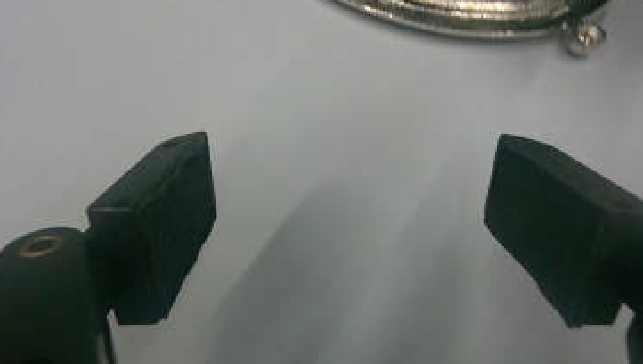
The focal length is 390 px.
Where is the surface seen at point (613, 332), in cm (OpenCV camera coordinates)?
(7.8, 4.0, 10.3)

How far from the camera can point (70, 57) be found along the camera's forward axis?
0.542 feet

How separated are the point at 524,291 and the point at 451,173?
4.1cm

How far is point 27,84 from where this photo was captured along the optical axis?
159 mm

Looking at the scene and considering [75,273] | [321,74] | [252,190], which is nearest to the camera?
[75,273]

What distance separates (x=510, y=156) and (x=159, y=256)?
8.0 cm

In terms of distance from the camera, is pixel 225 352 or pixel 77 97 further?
pixel 77 97

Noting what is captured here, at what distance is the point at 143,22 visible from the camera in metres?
0.17

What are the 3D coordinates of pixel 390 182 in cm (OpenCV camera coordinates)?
(2.3, 0.0, 12.8)

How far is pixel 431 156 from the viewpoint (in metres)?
0.13

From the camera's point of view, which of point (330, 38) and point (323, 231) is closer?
point (323, 231)

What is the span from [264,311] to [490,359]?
6.3 centimetres

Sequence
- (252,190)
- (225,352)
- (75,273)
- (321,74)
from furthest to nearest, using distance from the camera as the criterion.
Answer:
(321,74) → (252,190) → (225,352) → (75,273)

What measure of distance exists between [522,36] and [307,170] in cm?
10.3

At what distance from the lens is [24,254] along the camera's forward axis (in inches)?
2.59

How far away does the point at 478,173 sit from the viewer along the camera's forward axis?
12.7 centimetres

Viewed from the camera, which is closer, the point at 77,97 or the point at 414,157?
the point at 414,157

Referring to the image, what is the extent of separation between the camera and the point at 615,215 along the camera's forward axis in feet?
0.22

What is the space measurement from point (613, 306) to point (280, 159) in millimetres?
99

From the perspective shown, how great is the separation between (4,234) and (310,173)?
0.10 m

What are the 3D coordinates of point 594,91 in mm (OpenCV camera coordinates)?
(100, -33, 139)

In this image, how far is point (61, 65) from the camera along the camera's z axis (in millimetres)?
163

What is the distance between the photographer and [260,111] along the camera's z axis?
145mm
